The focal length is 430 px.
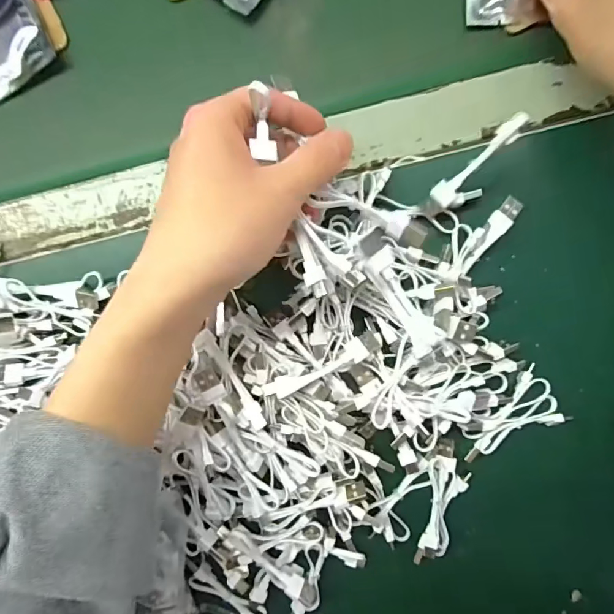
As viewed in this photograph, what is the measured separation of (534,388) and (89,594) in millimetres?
281

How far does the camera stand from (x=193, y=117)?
216 mm

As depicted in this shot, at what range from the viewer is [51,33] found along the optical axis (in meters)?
0.321

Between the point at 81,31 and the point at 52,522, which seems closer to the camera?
the point at 52,522

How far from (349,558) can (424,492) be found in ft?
0.240

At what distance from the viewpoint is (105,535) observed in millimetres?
174

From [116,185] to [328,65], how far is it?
0.547 feet

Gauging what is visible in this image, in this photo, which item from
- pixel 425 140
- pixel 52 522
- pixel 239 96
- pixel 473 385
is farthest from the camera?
pixel 425 140

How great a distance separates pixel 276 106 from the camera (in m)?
0.250

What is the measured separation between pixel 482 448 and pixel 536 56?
0.260 m

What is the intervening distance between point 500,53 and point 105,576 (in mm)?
373

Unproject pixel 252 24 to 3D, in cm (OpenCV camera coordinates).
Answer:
(-3.7, -19.0, 31.8)

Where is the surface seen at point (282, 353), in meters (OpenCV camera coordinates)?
(-0.016, 0.032, 0.284)

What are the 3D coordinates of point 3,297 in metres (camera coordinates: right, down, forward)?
(-0.200, -0.004, 0.290)

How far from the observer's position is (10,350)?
28.6cm

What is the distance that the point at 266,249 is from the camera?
0.218m

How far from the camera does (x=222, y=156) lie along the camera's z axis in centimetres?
20.8

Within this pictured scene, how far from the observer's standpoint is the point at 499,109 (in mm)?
298

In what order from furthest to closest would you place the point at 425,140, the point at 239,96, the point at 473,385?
the point at 425,140 → the point at 473,385 → the point at 239,96

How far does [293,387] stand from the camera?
0.249 meters

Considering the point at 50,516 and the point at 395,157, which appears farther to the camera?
the point at 395,157

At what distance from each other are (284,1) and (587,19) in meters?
0.185
